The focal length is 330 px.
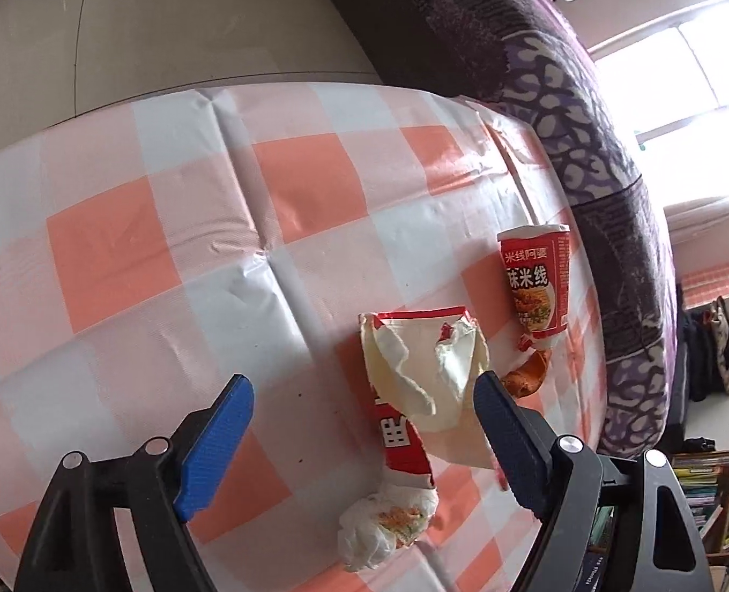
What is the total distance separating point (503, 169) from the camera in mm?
277

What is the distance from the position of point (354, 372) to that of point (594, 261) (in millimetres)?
438

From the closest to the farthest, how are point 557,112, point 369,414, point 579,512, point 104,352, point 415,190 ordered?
point 579,512
point 104,352
point 369,414
point 415,190
point 557,112

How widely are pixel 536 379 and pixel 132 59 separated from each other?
0.686 meters

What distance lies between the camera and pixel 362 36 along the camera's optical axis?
0.568 m

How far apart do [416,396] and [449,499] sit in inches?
5.02

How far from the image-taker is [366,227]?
0.611 feet

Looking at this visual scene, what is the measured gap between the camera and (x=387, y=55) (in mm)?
547

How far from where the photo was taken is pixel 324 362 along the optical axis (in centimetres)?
16.1

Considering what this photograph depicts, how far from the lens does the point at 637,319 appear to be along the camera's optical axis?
0.395 m

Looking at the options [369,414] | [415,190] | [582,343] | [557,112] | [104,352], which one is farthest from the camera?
[557,112]

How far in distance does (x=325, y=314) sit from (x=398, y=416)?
0.061 metres

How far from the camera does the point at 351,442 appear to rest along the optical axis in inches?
6.38

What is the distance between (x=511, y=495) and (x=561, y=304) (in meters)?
0.174

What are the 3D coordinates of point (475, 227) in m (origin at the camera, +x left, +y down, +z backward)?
(-0.085, -0.052, -0.240)

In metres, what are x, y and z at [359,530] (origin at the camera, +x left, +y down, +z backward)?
(0.002, 0.109, -0.125)

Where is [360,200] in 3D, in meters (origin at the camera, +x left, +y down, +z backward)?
(0.002, -0.055, -0.186)

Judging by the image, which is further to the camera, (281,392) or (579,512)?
(281,392)

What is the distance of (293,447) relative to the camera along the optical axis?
0.145 meters

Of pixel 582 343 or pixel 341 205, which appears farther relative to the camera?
pixel 582 343

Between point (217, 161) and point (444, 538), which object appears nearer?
point (217, 161)

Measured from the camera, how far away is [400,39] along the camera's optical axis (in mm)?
496
